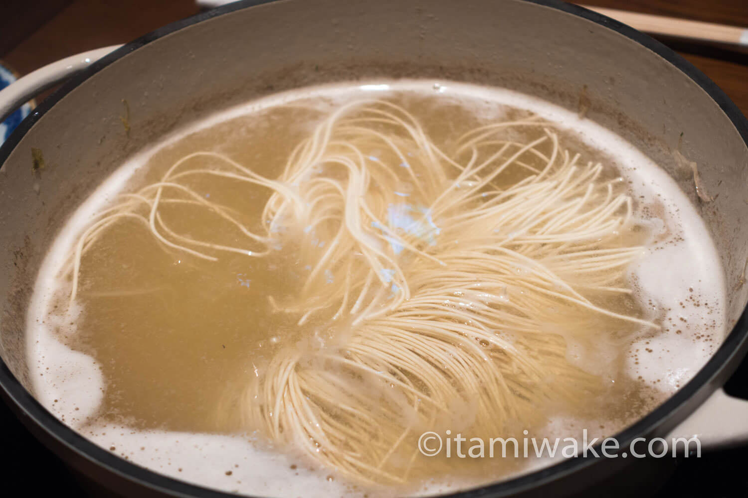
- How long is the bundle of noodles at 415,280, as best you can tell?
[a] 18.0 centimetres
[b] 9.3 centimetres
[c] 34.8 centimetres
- [a]
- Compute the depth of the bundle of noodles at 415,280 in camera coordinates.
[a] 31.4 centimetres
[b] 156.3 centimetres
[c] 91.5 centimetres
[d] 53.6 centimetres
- [a]
